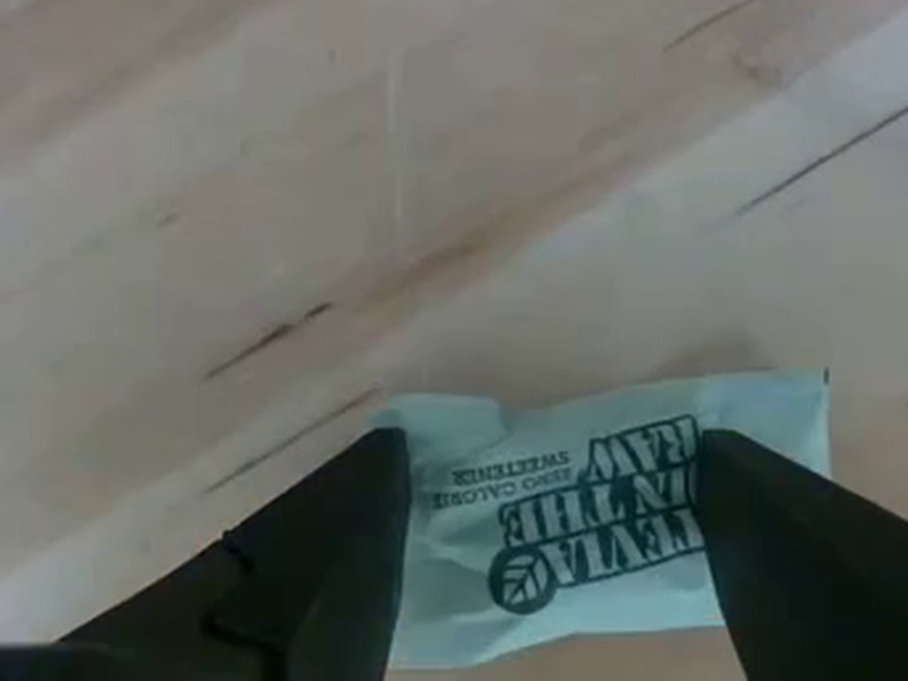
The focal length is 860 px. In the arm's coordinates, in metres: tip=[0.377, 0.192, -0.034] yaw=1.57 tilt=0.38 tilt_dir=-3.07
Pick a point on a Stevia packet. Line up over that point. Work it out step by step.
Stevia packet: pixel (600, 510)
Spot straight below the gripper: (572, 478)
Gap right in the picture ≈ 0.003 m
Gap up in the picture ≈ -0.002 m
Picture right, in the arm's axes = (cos(yaw), sin(yaw)) = (cos(1.57), sin(1.57)) = (0.001, 1.000)
Picture up, in the arm's axes = (-sin(yaw), cos(yaw)) = (-1.000, 0.001)
Move = gap right * picture right + gap up * picture up = 0.003 * (0.001, 1.000) + (-0.002) * (-1.000, 0.001) = (0.002, 0.003) m
Target = tip + move = (0.377, 0.192) + (0.002, 0.003) = (0.379, 0.195) m
Distance to move = sqrt(0.002^2 + 0.003^2) = 0.004 m
Lined up already (within 0.02 m)? 0.004 < 0.02, so yes
